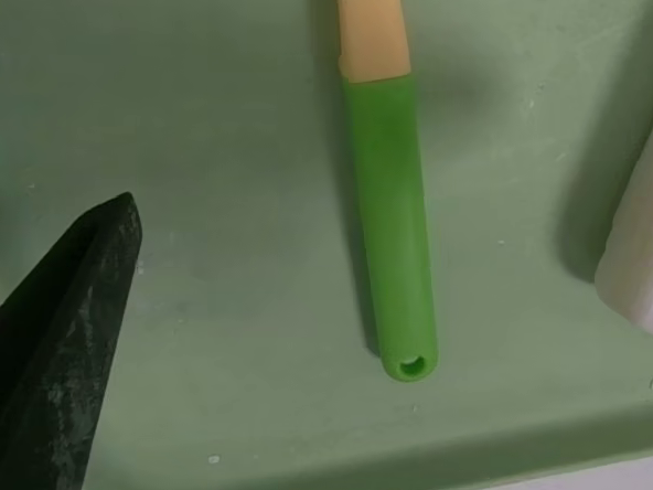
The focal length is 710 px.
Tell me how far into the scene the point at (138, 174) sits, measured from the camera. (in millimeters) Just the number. 159
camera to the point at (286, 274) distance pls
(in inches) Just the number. 6.7
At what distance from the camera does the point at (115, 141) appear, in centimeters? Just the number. 15.6
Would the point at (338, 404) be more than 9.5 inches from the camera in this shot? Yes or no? No
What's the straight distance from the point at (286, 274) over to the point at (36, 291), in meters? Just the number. 0.081
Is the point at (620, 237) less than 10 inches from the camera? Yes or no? Yes
